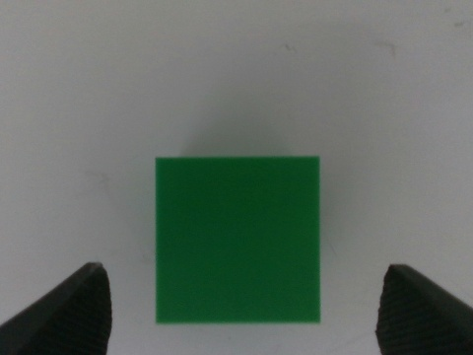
Q: Estimate the straight-line distance from the gripper tips to the green cube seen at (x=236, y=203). Reply in plain English.
A: The green cube is 3.0 cm away.
